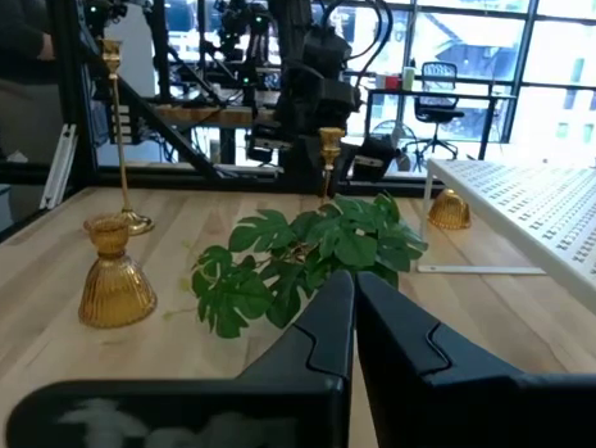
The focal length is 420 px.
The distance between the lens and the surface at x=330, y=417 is 34 millimetres.
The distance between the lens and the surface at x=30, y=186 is 740 millimetres.
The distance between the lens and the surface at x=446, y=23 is 3255 millimetres.
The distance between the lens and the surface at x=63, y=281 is 451 millimetres.
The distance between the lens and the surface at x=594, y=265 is 222 millimetres.
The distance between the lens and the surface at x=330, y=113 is 516 millimetres.
